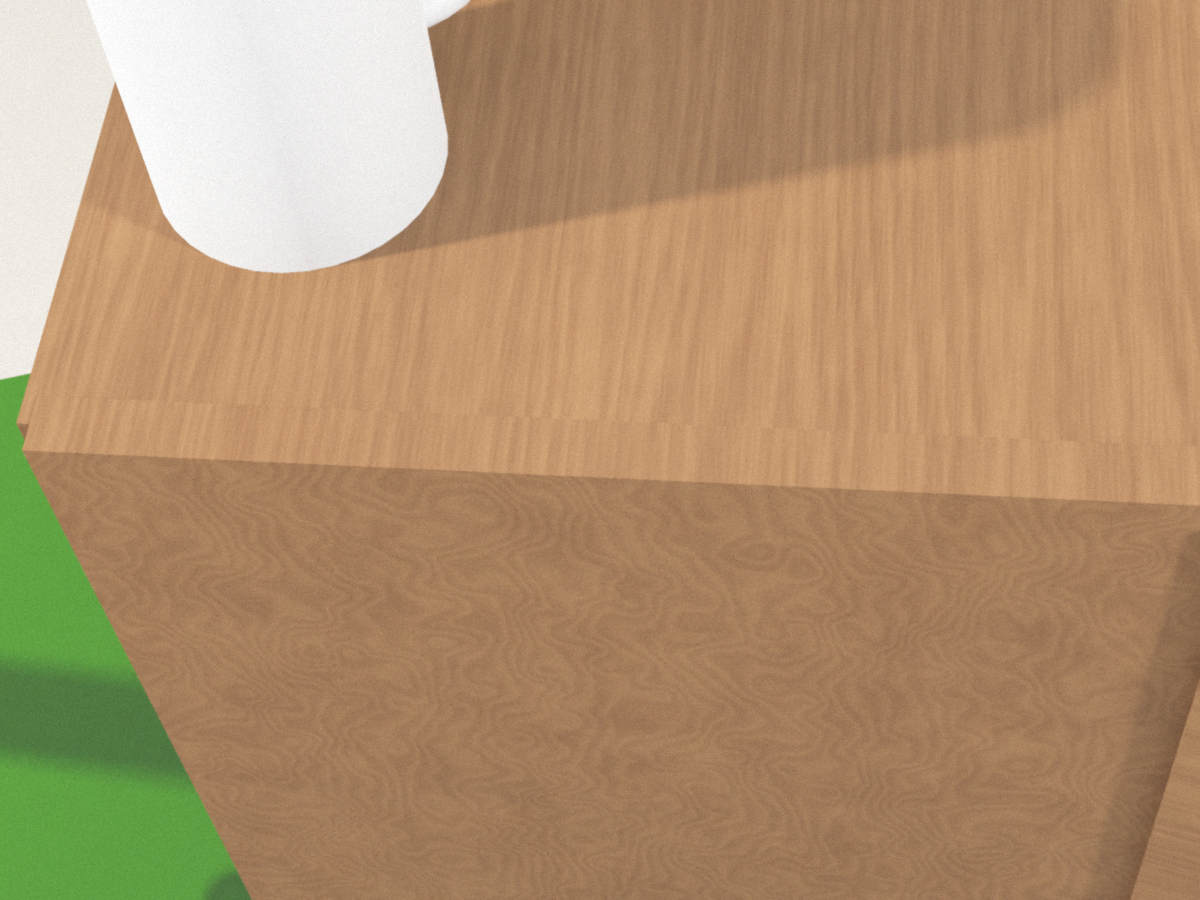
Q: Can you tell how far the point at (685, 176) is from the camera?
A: The depth is 56.5 centimetres.
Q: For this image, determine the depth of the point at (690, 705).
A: 60.7 centimetres or so.
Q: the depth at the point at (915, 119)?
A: The point at (915, 119) sits about 57.0 centimetres away.
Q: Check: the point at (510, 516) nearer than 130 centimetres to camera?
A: Yes.
